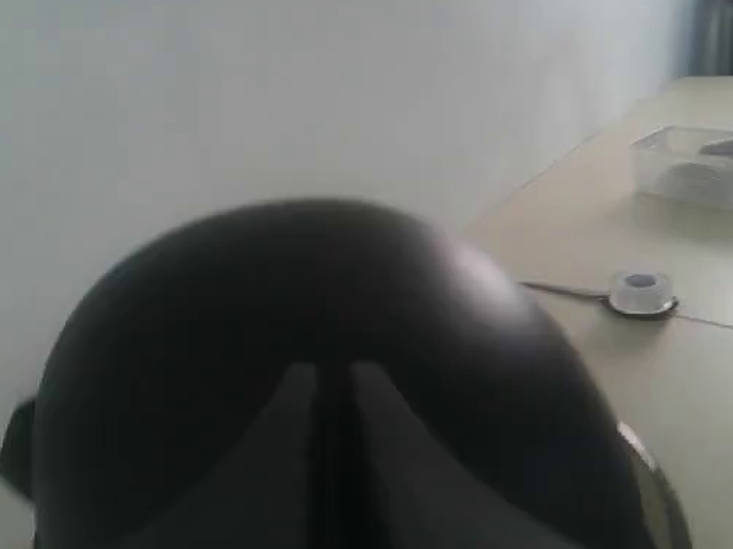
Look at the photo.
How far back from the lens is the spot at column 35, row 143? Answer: The depth is 547 millimetres.
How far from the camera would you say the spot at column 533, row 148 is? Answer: I'd estimate 1247 millimetres.
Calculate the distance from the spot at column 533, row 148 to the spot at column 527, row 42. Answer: Looks like 183 millimetres.
